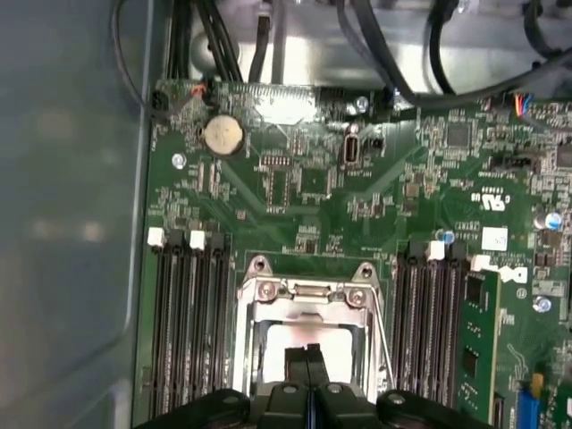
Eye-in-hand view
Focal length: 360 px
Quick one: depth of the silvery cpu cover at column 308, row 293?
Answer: The camera is 18.0 centimeters from the silvery cpu cover at column 308, row 293.
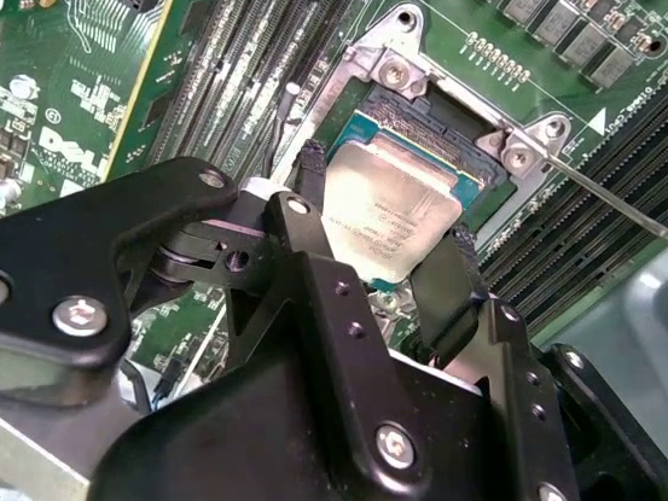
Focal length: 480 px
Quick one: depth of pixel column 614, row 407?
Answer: The camera is 10.0 centimeters from pixel column 614, row 407.
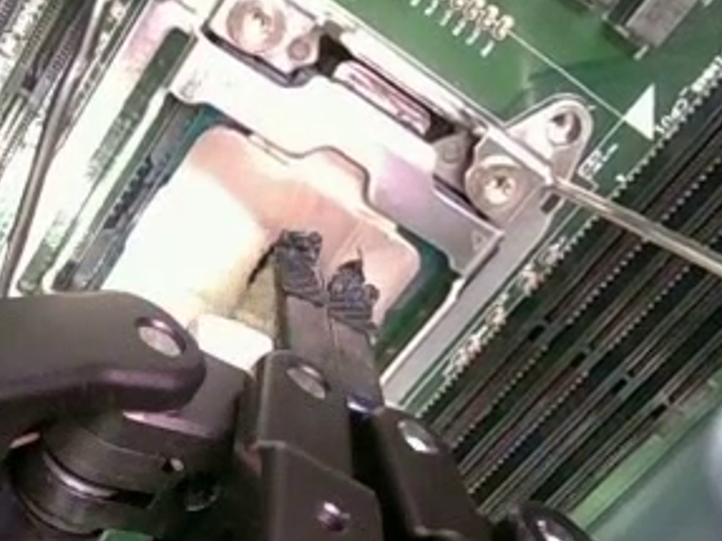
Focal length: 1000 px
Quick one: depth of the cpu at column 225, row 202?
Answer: The camera is 15.8 centimeters from the cpu at column 225, row 202.
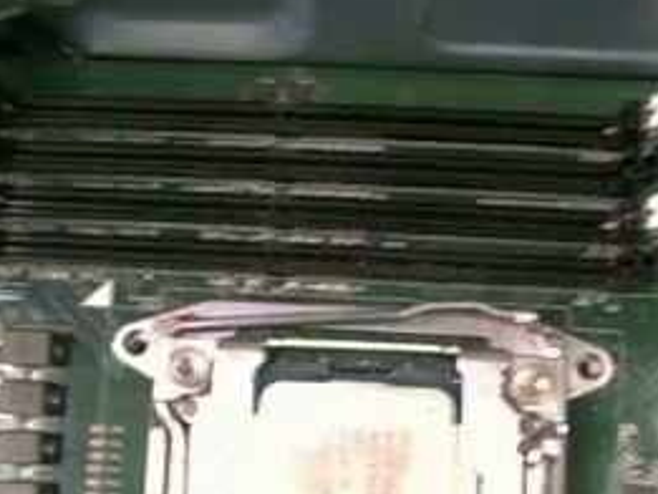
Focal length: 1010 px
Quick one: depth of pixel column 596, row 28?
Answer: The camera is 20.4 centimeters from pixel column 596, row 28.
